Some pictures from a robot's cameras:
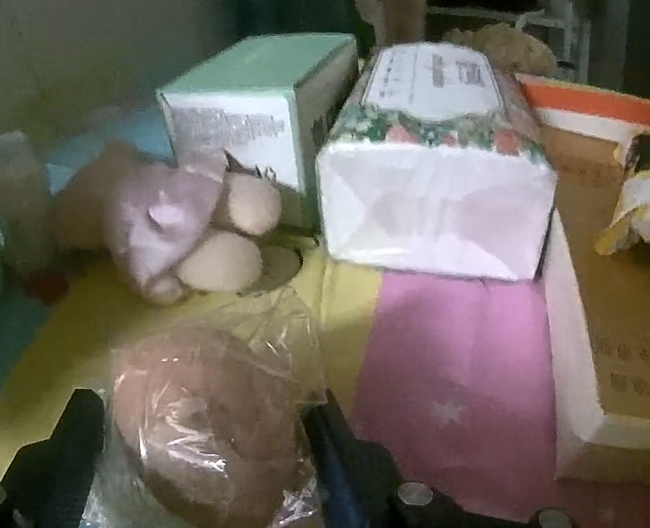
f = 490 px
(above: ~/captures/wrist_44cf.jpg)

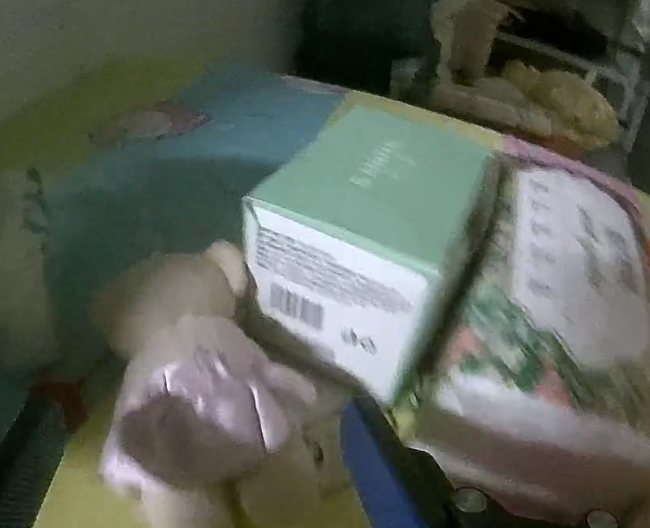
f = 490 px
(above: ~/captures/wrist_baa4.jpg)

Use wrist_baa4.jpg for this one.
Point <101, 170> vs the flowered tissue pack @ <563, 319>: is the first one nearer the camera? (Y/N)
N
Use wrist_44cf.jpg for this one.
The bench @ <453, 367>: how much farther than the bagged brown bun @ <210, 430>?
approx. 65mm
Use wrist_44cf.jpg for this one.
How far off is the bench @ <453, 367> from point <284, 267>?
approx. 80mm
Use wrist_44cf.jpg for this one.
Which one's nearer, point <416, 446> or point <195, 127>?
point <416, 446>
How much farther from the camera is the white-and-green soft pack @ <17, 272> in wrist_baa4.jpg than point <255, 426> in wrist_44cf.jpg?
44mm
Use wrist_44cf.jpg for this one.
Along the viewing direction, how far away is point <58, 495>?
approx. 69mm
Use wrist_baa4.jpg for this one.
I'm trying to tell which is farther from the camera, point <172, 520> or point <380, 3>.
point <380, 3>
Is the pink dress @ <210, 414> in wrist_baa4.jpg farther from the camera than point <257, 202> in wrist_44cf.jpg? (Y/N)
N
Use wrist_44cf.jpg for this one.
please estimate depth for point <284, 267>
approx. 196mm
